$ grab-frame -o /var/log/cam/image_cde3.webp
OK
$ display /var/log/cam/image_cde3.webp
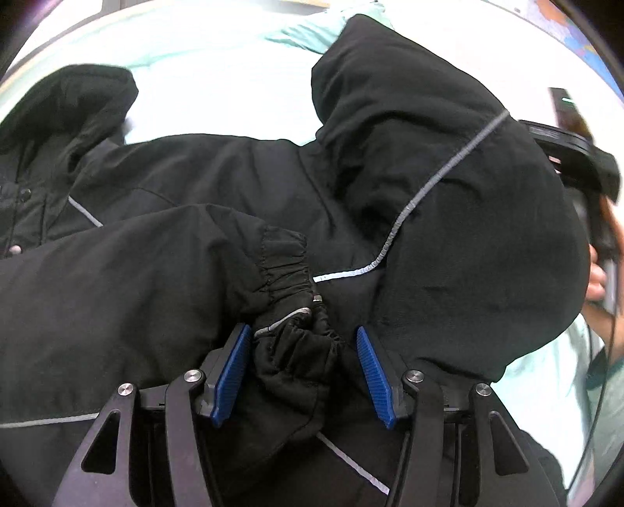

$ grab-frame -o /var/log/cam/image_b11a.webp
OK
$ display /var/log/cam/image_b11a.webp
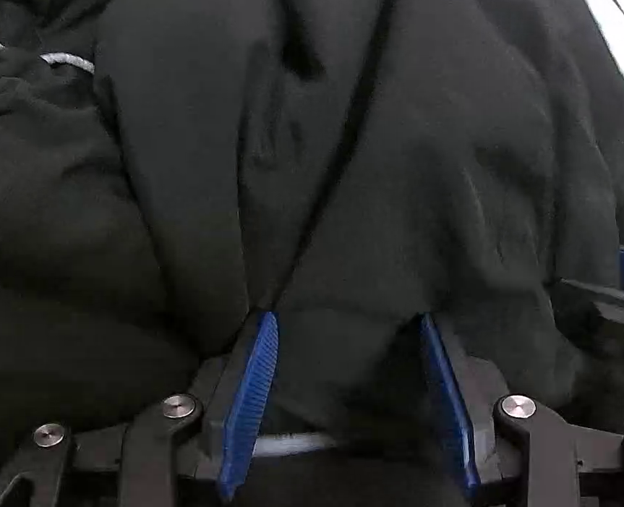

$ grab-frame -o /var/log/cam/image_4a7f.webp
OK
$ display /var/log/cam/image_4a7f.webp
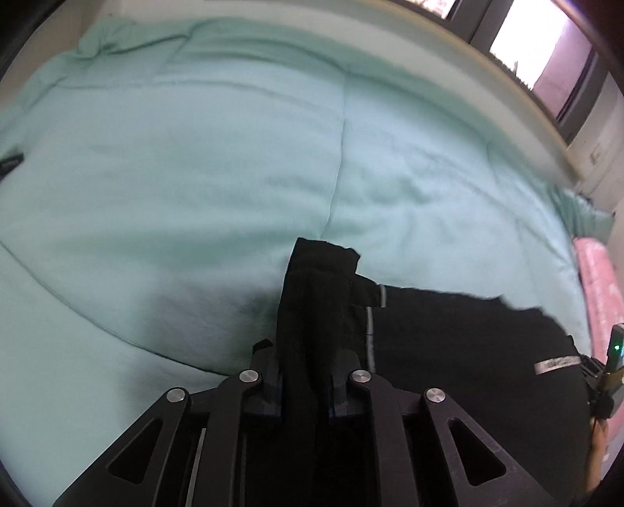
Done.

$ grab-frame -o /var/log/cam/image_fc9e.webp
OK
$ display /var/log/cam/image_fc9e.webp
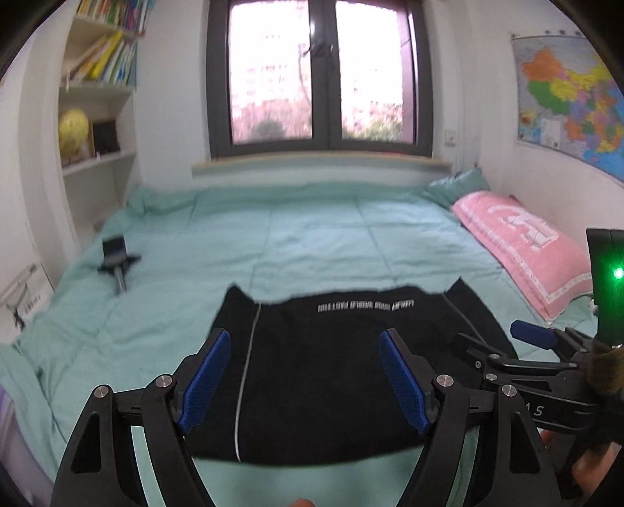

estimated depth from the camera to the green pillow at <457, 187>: 37.1 in.
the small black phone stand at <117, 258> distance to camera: 23.8 in.
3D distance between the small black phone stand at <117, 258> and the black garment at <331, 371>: 28.9 in.
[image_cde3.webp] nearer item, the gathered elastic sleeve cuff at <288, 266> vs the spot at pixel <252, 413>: The spot at pixel <252, 413>.
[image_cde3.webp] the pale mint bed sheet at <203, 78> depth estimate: 10.8 in.
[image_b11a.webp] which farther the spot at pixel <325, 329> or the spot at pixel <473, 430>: The spot at pixel <325, 329>.
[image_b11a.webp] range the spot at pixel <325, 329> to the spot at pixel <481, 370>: 1.7 in.
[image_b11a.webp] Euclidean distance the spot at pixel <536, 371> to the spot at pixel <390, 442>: 2.0 in.
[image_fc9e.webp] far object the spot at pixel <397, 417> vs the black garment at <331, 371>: The black garment at <331, 371>.
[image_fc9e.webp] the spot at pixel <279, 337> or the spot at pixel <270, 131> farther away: The spot at pixel <270, 131>.
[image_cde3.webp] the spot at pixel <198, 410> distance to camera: 2.4 in.
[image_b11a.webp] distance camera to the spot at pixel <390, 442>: 4.9 in.
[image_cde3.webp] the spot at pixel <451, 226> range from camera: 4.0 in.
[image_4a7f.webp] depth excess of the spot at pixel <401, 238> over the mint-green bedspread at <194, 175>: 1.3 in.
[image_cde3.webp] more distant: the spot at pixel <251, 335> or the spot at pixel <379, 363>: The spot at pixel <251, 335>.
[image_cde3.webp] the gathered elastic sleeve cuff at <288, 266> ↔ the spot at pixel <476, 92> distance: 5.8 in.
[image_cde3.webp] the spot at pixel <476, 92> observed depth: 3.2 in.
